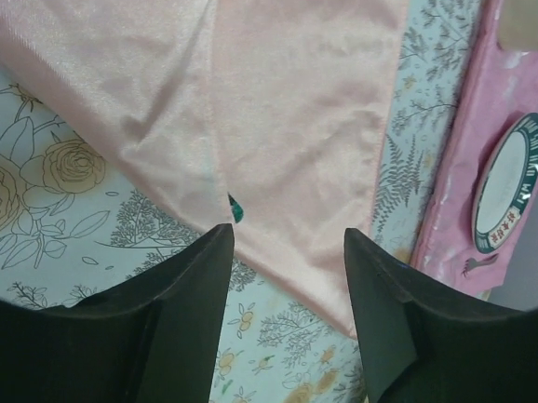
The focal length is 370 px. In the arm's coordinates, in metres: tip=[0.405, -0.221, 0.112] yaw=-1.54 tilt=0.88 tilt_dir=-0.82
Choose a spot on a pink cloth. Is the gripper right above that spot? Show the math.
Pink cloth: at (216, 79)
Where the gripper would land: (197, 188)
Error right in the picture ≈ 0.020 m
Error up in the picture ≈ 0.057 m
Picture right, in the arm's axes = (cos(yaw), sin(yaw)) = (cos(-1.54), sin(-1.54)) = (0.031, -1.000)
Picture up, in the arm's axes = (-sin(yaw), cos(yaw)) = (1.000, 0.031)
Move = error right × picture right + error up × picture up = 0.020 × (0.031, -1.000) + 0.057 × (1.000, 0.031) = (0.058, -0.018) m
Target = tip + move = (0.405, -0.221) + (0.058, -0.018) = (0.463, -0.239) m
Distance to move = √(0.058² + (-0.018)²) = 0.061 m
Lined up (within 0.02 m)? 0.061 ≥ 0.02, so no
